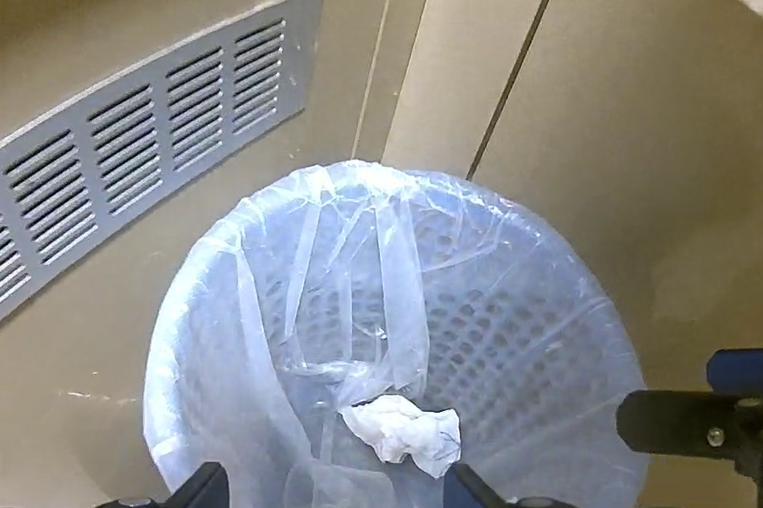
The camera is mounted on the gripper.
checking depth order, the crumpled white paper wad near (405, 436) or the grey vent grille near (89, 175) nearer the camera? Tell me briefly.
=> Looks like the grey vent grille.
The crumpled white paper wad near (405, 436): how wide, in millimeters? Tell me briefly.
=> The crumpled white paper wad near (405, 436): about 52 mm.
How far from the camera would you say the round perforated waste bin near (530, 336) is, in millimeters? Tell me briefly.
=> The depth is 355 mm.
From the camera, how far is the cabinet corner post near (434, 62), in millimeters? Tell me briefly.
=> About 363 mm from the camera.
